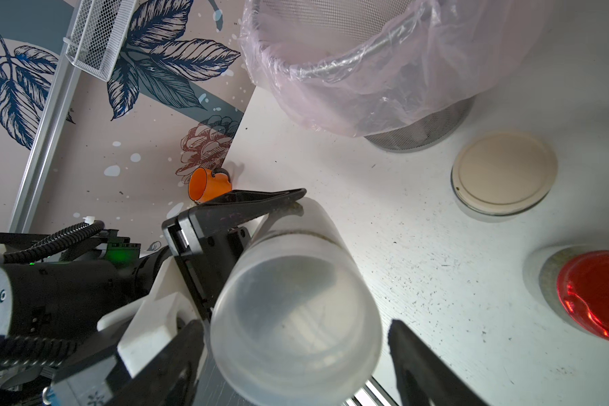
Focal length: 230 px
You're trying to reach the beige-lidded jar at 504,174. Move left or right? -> right
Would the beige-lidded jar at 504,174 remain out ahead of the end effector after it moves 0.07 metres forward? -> Yes
